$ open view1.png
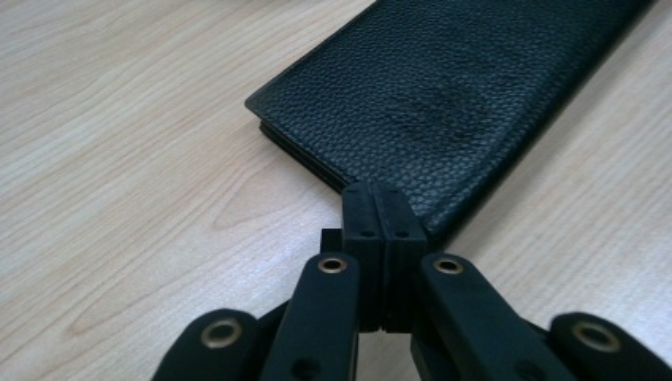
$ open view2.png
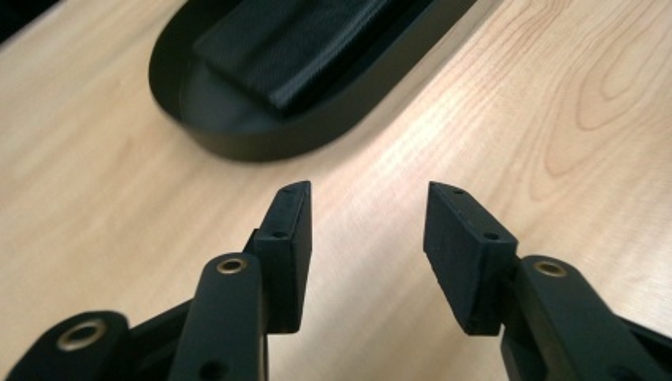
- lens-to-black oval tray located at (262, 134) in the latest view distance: 0.170 metres
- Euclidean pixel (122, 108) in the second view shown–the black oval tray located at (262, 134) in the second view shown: 0.147 metres
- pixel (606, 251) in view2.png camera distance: 0.138 metres
